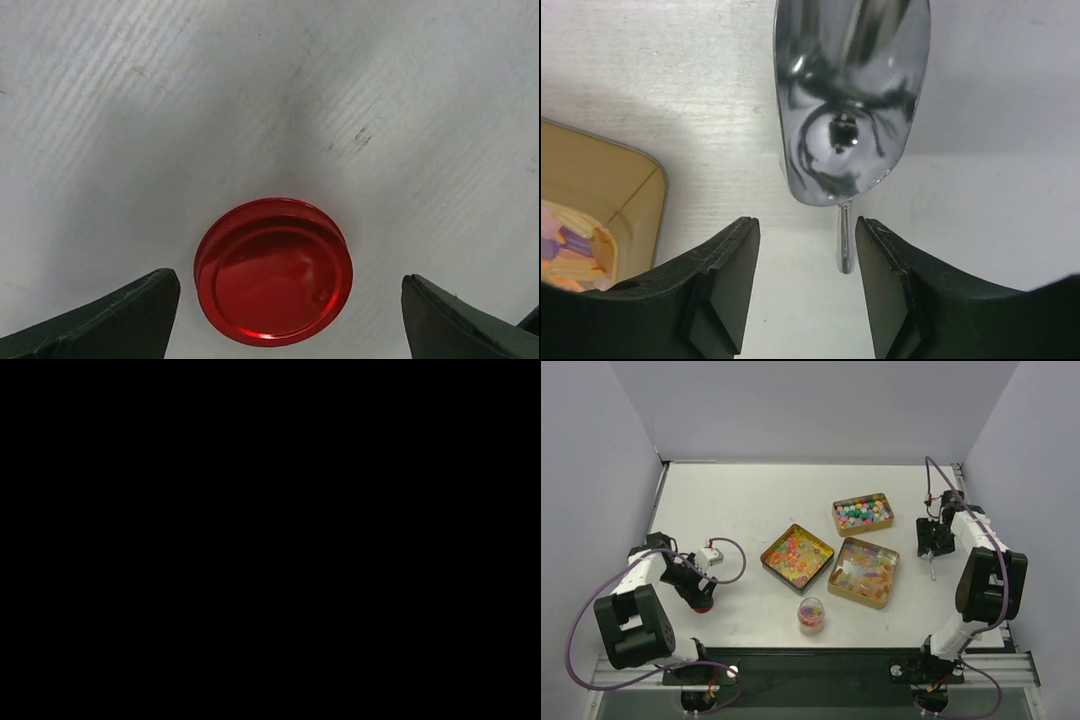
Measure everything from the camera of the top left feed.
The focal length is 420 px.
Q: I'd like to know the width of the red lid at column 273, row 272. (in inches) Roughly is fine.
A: It measures about 2 in.
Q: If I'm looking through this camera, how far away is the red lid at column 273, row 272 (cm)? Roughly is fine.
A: The depth is 16 cm.
